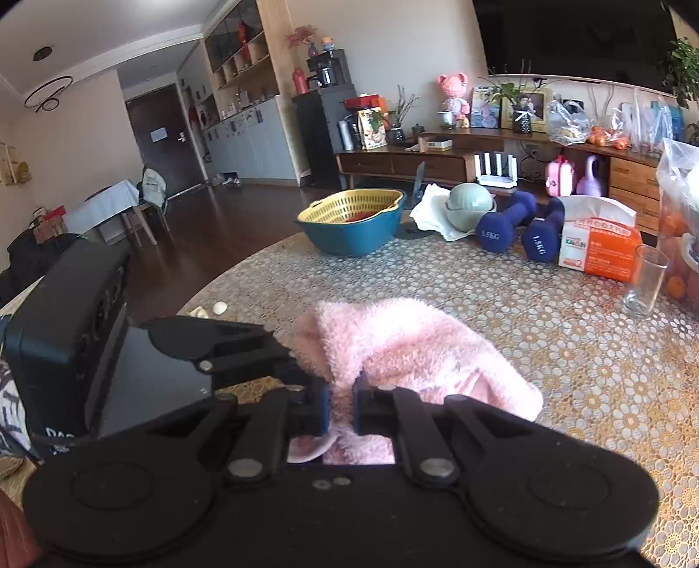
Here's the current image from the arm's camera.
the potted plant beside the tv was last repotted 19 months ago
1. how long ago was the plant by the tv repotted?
19 months ago
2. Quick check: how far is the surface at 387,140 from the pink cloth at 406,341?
2.48m
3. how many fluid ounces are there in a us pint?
16 fluid ounces
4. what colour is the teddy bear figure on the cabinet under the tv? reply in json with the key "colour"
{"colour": "pink"}
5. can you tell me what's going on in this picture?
a black gripper is holding a fluffy cloth over a table with a floral-patterned cover, with baskets, dumbbells and a glass on it and a living room behind.
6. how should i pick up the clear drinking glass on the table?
gently, keeping it upright
